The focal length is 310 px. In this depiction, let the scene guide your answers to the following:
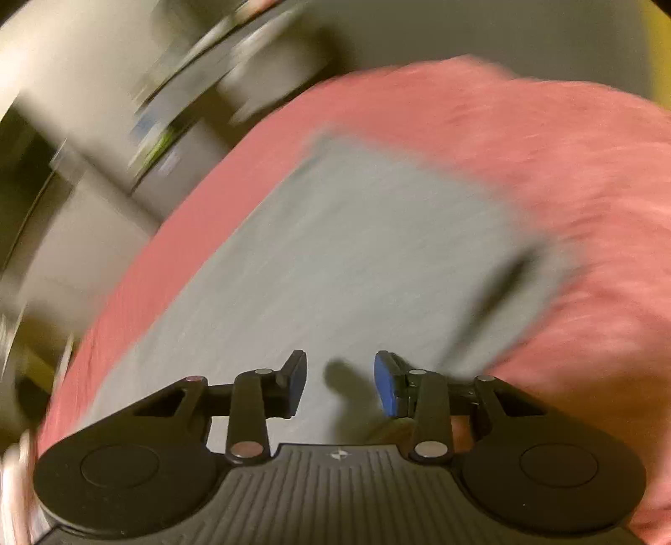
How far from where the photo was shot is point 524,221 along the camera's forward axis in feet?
0.565

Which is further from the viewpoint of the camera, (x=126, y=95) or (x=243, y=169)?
(x=126, y=95)

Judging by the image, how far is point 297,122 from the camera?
1.465ft

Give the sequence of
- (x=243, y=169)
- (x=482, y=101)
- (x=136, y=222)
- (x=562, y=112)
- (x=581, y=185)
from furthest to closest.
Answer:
1. (x=136, y=222)
2. (x=243, y=169)
3. (x=482, y=101)
4. (x=562, y=112)
5. (x=581, y=185)

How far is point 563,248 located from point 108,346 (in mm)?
612

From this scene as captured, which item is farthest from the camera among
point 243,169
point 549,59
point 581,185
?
point 549,59

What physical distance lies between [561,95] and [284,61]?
1.133 meters

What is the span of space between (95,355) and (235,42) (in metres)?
1.358

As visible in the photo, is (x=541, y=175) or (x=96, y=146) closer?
(x=541, y=175)

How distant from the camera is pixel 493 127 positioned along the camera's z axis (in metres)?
0.233

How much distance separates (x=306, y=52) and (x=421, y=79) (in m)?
1.003

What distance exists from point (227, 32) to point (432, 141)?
4.562 feet

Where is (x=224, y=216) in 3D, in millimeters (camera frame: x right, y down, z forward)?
(-156, -90, 389)

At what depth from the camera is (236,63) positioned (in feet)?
3.130

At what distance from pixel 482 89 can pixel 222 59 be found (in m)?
1.301

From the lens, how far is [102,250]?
59.46 inches

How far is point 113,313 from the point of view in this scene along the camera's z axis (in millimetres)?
482

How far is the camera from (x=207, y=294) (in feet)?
1.011

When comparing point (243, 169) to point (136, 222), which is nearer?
point (243, 169)

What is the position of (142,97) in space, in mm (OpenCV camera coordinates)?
(-1060, -992, 1192)

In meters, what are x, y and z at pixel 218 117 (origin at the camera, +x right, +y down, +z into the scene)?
(-0.568, -0.770, 1.220)

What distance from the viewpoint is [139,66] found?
3.560 ft

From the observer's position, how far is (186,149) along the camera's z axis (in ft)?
3.938
